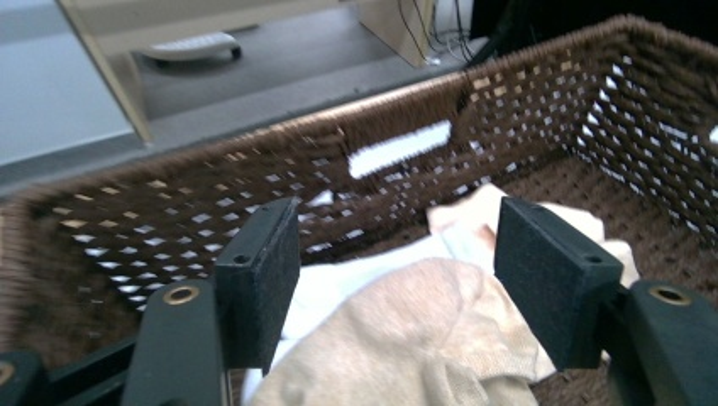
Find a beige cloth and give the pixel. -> column 407, row 332
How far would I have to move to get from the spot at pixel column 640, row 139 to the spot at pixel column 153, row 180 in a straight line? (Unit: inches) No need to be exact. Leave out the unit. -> 13
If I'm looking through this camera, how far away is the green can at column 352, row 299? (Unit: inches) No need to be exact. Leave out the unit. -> Can't see any green can
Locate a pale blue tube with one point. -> Not in view
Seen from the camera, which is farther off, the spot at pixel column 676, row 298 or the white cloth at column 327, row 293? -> white cloth at column 327, row 293
